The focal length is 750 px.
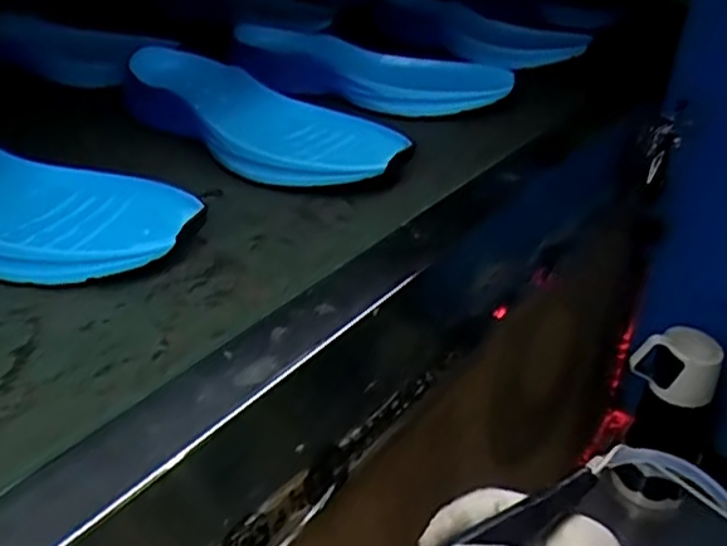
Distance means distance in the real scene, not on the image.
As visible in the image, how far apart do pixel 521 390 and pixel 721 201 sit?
0.34 m

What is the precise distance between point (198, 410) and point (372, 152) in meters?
0.25

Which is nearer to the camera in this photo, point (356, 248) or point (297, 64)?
point (356, 248)

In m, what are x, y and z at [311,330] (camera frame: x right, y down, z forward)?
(-0.027, 0.029, 0.382)

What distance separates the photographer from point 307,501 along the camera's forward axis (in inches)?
15.76

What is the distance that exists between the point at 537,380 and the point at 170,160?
36.1 centimetres

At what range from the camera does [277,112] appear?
1.940ft

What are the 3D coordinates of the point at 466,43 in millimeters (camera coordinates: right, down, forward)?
(107, -240, 785)

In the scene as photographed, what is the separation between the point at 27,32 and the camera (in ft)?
2.28

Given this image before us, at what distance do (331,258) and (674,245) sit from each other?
517 mm

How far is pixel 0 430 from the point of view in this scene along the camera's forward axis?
325 mm

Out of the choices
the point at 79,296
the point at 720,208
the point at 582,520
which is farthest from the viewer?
the point at 720,208

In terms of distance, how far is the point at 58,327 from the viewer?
1.274 ft

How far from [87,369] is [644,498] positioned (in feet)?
2.23

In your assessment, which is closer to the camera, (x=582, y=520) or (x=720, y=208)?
(x=582, y=520)

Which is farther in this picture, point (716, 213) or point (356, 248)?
point (716, 213)

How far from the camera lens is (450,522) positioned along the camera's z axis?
0.29m

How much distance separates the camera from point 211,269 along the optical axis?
1.437 ft

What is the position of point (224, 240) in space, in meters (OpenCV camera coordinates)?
(-0.086, -0.020, 0.465)

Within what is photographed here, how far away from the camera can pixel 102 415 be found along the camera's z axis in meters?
0.33

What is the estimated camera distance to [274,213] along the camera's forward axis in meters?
0.50

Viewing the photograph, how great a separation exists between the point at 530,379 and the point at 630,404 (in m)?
0.34

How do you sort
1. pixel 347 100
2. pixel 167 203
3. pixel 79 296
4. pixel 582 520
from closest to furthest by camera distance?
pixel 582 520 < pixel 79 296 < pixel 167 203 < pixel 347 100
